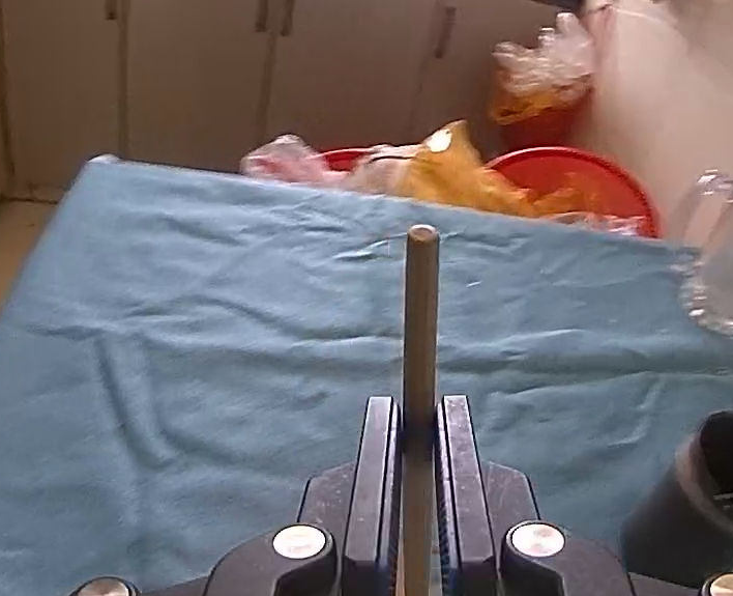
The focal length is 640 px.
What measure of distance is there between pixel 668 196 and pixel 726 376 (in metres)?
0.566

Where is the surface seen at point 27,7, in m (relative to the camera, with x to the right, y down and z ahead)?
(-0.844, -0.682, 1.277)

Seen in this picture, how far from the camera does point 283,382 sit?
1.391 ft

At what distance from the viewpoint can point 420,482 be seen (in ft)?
0.402

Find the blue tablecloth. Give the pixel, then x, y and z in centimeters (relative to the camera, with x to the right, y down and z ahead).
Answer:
(176, 391), at (-12.4, 6.1, 39.9)

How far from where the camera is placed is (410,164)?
0.917 metres

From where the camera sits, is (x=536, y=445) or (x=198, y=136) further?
(x=198, y=136)

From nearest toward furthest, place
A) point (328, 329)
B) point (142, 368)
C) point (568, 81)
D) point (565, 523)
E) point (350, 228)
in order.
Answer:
point (565, 523), point (142, 368), point (328, 329), point (350, 228), point (568, 81)

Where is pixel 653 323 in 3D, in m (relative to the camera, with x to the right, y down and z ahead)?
(0.262, 0.027, 0.542)

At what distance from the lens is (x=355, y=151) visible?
1009 millimetres

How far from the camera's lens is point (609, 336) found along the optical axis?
516 mm

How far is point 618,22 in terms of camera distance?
1155mm

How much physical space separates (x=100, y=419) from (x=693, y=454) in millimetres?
346

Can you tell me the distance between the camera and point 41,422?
1.167 ft

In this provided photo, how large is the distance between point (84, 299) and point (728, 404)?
52.4 centimetres

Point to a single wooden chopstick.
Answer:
(419, 391)

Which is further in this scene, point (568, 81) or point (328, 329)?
point (568, 81)

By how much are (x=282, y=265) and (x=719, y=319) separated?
1.362 ft

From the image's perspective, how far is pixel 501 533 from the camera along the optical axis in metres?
0.084
